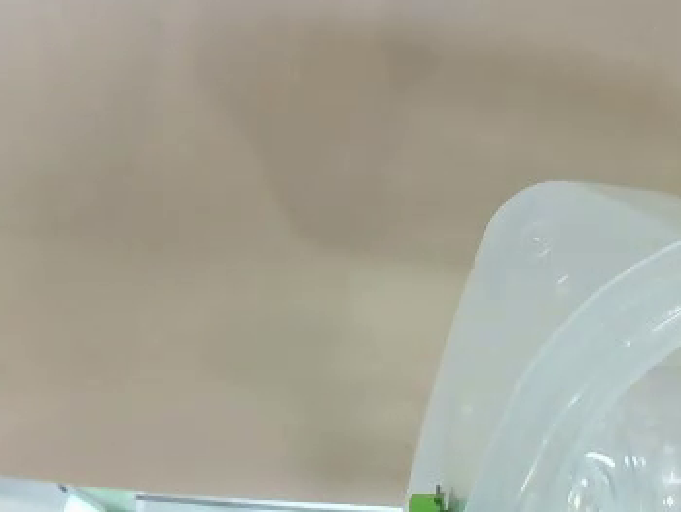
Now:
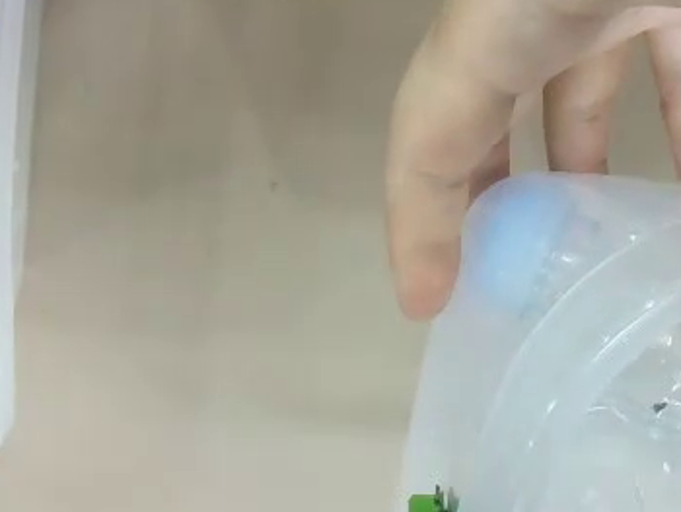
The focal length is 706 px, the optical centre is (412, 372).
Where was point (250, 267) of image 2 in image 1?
out of view
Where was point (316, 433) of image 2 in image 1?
[300, 122]
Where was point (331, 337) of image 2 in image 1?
out of view
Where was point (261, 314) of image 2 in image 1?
out of view
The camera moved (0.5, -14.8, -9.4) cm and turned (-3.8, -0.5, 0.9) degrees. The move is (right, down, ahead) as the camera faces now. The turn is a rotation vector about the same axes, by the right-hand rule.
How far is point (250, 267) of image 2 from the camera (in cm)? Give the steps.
Match in image 1: out of view, so can't triangulate
Estimated depth ≈ 29.5 cm
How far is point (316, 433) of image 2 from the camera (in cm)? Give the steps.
Match in image 1: (300, 122)
Lens distortion: too large to triangulate
Estimated depth ≈ 35.7 cm
